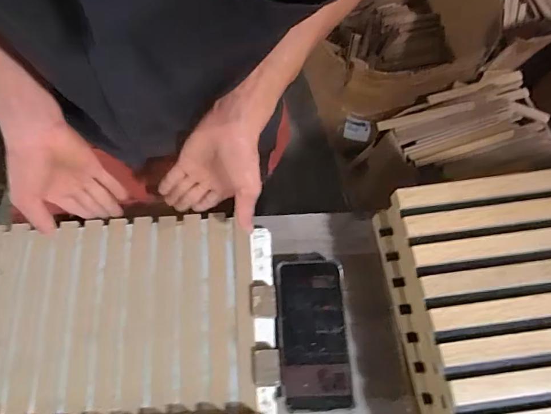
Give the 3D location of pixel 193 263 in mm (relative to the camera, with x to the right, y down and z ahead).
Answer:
(-102, 70, 498)

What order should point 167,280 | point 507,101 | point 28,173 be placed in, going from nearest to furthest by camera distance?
1. point 28,173
2. point 167,280
3. point 507,101

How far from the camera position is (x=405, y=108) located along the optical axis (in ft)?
3.456

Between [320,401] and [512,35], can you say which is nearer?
[320,401]

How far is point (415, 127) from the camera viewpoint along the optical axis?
1010 mm

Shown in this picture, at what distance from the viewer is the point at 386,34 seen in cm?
131.3

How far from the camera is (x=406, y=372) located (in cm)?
47.8

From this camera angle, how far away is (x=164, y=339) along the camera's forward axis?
464 mm

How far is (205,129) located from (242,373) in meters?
0.269

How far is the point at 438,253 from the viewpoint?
418 mm

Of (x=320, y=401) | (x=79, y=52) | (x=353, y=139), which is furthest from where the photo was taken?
(x=353, y=139)

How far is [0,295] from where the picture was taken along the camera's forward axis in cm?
47.8

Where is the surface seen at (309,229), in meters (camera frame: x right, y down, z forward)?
(0.043, 0.029, 0.530)

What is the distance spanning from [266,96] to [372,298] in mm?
293

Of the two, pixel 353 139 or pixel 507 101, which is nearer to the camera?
pixel 507 101

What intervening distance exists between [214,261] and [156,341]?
113mm

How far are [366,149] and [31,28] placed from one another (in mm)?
1022

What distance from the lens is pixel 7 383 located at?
442mm

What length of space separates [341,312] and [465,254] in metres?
0.148

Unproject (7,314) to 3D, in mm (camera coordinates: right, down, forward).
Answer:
(-321, 128, 471)

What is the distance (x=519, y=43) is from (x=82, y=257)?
111.4 cm

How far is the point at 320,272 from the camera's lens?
0.488 metres

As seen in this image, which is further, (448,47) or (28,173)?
(448,47)
